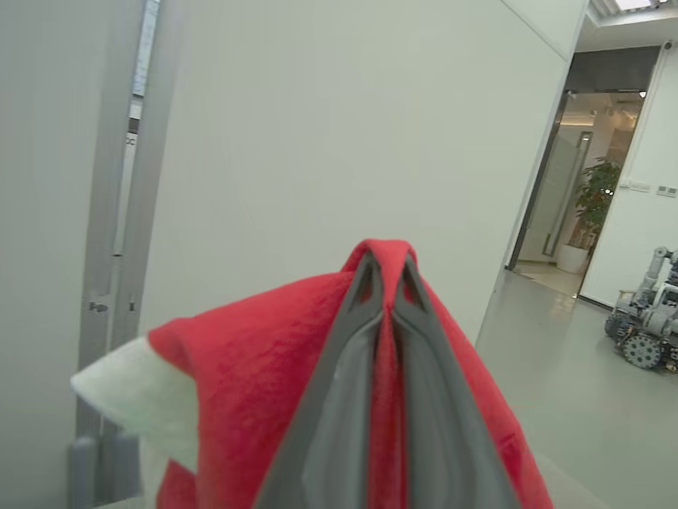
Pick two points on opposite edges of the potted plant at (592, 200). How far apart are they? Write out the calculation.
Actual span: about 130.2 cm
Opposite edges: (571, 272), (605, 158)
Span in the image = sqrt((605 - 571)^2 + (272 - 158)^2) = 119 px
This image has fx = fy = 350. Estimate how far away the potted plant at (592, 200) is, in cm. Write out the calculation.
Depth = focal length * actual span / span in the image = 350 * 130.2 / 119 = 382.9 cm
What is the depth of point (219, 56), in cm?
51.1
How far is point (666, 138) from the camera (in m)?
2.95
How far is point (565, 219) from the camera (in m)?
4.08
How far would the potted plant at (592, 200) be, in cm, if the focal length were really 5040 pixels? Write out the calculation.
Depth = focal length * actual span / span in the image = 5040 * 130.2 / 119 = 5514.4 cm
